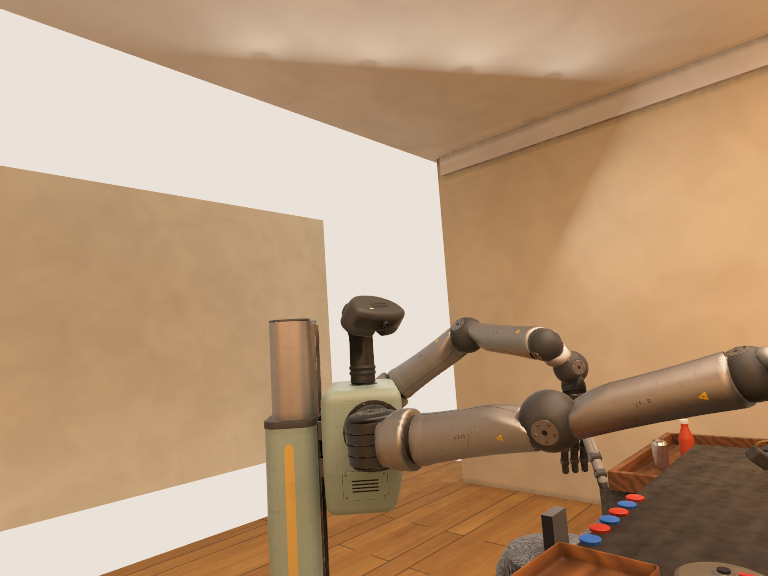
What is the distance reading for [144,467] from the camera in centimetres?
417.6

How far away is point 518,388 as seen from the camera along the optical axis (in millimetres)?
3577

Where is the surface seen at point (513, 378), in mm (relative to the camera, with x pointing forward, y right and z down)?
(3606, 930, 650)

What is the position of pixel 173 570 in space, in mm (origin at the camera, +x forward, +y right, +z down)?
(2633, -1104, 1482)

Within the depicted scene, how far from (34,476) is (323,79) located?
3440 millimetres

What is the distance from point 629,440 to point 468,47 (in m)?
2.460

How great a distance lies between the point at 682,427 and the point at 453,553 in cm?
128.4

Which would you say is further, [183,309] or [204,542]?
[183,309]

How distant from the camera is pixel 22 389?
143.19 inches

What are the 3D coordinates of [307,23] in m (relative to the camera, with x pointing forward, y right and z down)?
(2.293, -0.349, -1.208)

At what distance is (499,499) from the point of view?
3407 millimetres

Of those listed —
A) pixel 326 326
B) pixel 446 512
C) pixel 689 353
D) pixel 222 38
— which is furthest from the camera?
pixel 326 326

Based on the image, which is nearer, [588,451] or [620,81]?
[588,451]

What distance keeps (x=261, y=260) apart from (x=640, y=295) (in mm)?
3620

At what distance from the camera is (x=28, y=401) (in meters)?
3.654

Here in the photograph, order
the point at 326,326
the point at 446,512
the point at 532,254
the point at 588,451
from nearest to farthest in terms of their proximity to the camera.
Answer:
the point at 588,451 → the point at 446,512 → the point at 532,254 → the point at 326,326

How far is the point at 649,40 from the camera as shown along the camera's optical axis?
2621mm

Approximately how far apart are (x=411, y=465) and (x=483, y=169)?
3.238 metres

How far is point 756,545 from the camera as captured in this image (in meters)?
0.801

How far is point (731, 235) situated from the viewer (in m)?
2.743

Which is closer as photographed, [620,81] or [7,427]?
[620,81]

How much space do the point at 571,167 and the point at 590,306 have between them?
93.8 cm

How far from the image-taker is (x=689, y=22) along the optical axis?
2.487 metres
